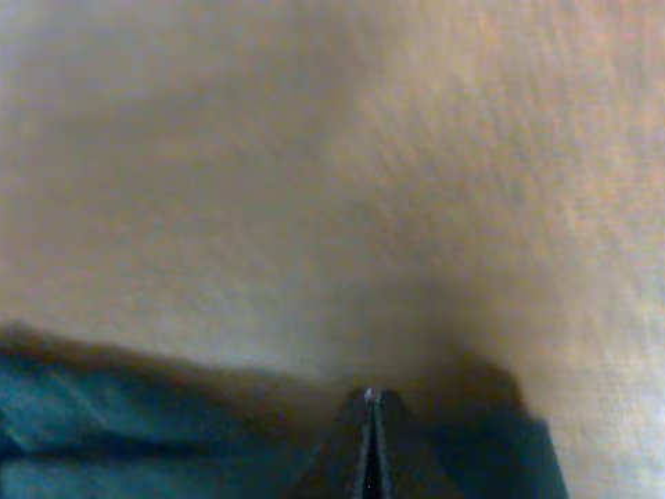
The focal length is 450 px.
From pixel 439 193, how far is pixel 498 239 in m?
0.020

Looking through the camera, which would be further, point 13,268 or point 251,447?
point 13,268

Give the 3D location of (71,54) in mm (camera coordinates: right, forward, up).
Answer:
(-107, 194, 81)

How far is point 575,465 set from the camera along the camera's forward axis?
0.338 feet

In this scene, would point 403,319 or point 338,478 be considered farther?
point 403,319

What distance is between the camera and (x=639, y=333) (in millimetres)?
96

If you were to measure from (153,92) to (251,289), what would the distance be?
84 millimetres

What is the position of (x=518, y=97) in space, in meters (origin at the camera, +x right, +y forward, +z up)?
(0.047, 0.109, 0.038)

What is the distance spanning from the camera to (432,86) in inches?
4.71

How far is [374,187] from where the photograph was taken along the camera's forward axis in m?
0.128

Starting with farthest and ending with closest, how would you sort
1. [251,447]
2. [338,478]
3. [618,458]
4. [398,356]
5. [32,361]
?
[32,361] > [251,447] > [398,356] > [618,458] > [338,478]

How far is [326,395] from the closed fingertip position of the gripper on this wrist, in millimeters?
44

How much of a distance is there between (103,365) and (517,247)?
0.537 ft

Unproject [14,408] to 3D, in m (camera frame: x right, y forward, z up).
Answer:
(-0.130, 0.195, -0.065)

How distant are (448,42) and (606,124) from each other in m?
0.046

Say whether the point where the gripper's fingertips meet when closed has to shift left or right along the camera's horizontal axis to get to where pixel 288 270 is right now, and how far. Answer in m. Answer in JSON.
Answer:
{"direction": "left", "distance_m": 0.021}

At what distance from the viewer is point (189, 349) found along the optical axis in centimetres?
16.3

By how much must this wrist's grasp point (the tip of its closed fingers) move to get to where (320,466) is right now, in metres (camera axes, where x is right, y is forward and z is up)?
(-0.010, -0.033, 0.005)

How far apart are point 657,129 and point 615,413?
66 millimetres

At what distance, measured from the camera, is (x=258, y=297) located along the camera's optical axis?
0.487ft

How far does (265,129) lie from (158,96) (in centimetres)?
5.1

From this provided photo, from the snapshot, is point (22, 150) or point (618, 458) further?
point (22, 150)

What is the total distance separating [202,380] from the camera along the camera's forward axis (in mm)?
161

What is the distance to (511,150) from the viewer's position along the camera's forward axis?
0.360 feet

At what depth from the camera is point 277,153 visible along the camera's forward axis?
0.474 feet

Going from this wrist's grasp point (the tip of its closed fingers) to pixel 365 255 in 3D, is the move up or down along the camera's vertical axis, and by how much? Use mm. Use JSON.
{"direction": "up", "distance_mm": 33}

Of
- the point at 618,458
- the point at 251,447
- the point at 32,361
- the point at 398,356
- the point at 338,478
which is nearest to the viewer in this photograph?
the point at 338,478
